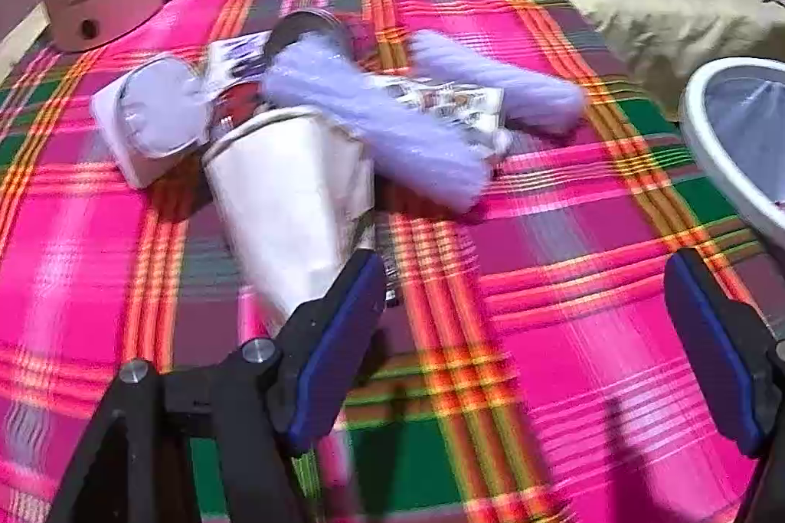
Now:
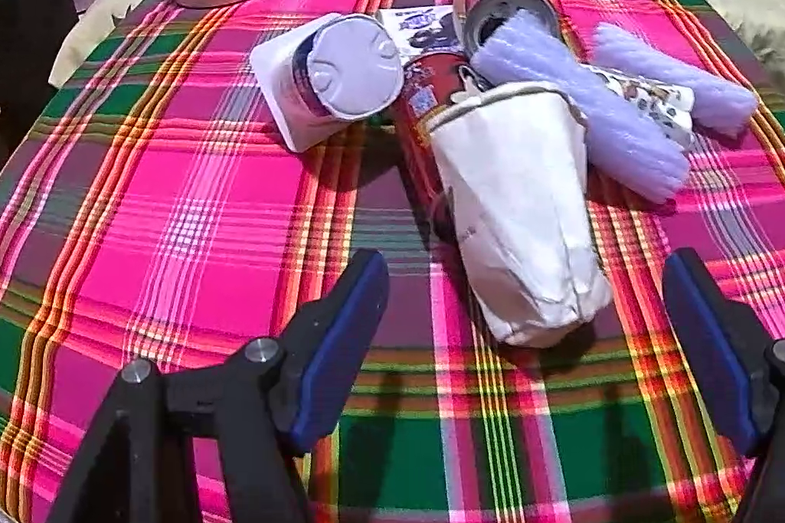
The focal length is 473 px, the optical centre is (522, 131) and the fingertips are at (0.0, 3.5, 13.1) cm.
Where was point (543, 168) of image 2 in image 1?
[291, 195]
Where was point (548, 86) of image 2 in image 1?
[302, 111]
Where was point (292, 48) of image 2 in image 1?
[117, 92]
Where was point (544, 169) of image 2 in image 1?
[292, 196]
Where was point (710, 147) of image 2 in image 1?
[534, 147]
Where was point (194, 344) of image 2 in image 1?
[63, 372]
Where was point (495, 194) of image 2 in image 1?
[254, 222]
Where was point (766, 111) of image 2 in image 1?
[609, 101]
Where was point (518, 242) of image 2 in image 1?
[273, 268]
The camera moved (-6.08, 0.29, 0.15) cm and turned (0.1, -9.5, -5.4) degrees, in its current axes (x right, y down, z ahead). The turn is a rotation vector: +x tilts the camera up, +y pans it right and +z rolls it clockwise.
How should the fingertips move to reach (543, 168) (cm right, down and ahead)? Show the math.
Match in image 1: (291, 195)
Lens distortion: too large to triangulate
Depth ≈ 15.4 cm
Right of the camera = (x − centre x) × depth / focal length = (543 − 522) × 15.4 / 473 = 0.7 cm
Down from the camera = (y − centre y) × depth / focal length = (168 − 131) × 15.4 / 473 = 1.2 cm
From the fingertips = (right, down, depth) − fingertips = (0.7, 1.2, 15.4) − (0.0, 3.5, 13.1) = (0.7, -2.3, 2.3) cm
Between the fingers? no
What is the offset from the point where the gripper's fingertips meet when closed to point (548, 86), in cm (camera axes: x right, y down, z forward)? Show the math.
Match in image 1: (302, 111)
Lens distortion: too large to triangulate
Depth ≈ 16.5 cm
Right of the camera = (x − centre x) × depth / focal length = (548 − 522) × 16.5 / 473 = 0.9 cm
Down from the camera = (y − centre y) × depth / focal length = (86 − 131) × 16.5 / 473 = -1.6 cm
From the fingertips = (right, down, depth) − fingertips = (0.9, -1.6, 16.5) − (0.0, 3.5, 13.1) = (0.9, -5.1, 3.4) cm
Between the fingers? no
